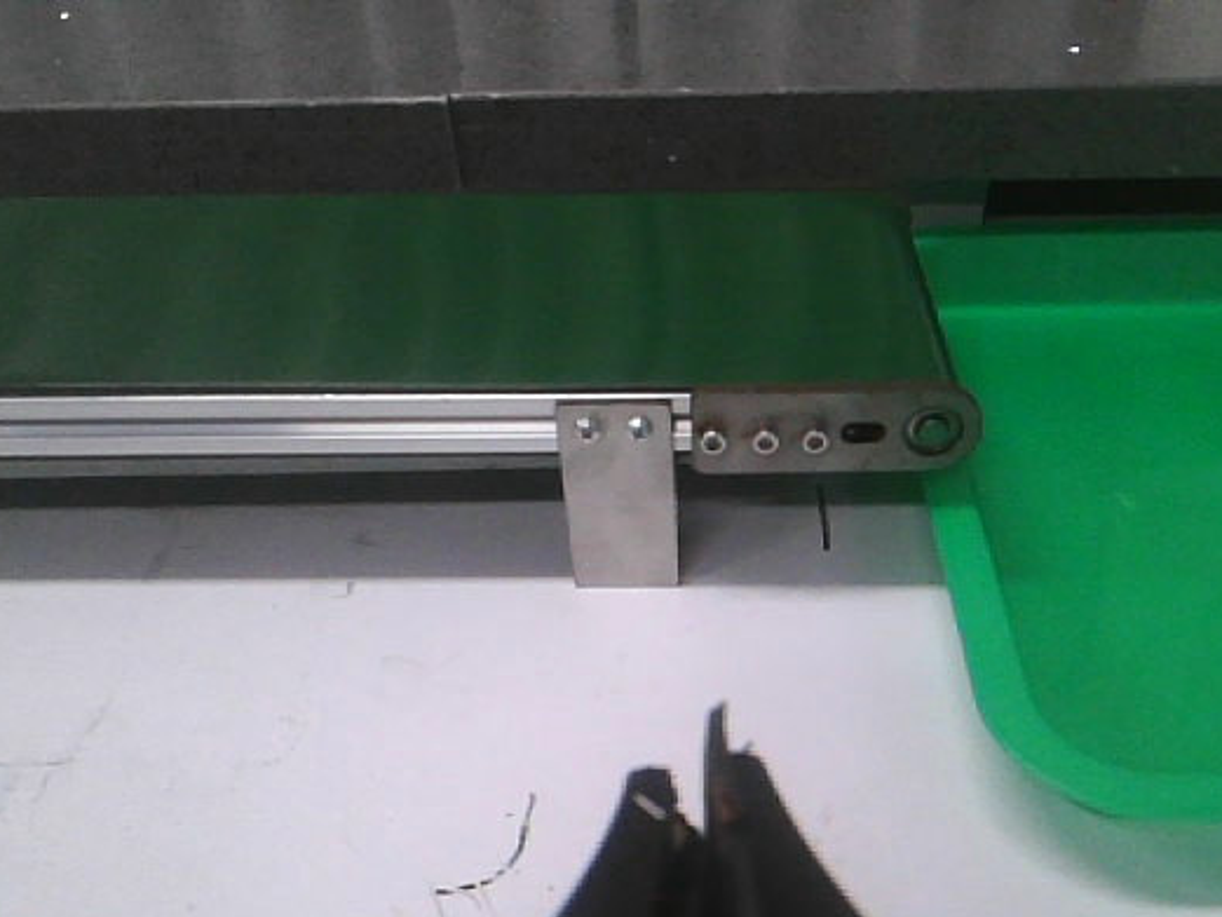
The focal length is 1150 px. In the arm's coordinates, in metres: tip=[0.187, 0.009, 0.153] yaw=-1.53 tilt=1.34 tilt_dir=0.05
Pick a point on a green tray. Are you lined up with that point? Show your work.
Green tray: pixel (1204, 472)
Spot straight below the gripper: below the image
Gap right in the image ≈ 0.173 m
Gap up in the image ≈ 0.271 m
Image right, in the arm's axes = (cos(yaw), sin(yaw)) = (cos(-1.53), sin(-1.53)) = (0.041, -0.999)
Image up, in the arm's axes = (-sin(yaw), cos(yaw)) = (0.999, 0.041)
Move = gap right * image right + gap up * image up = 0.173 * (0.041, -0.999) + 0.271 * (0.999, 0.041) = (0.278, -0.162) m
Target = tip + move = (0.187, 0.009) + (0.278, -0.162) = (0.465, -0.153) m
Length of the move = sqrt(0.278^2 + (-0.162)^2) = 0.322 m
Lined up (within 0.02 m)? 0.322 >= 0.02, so no
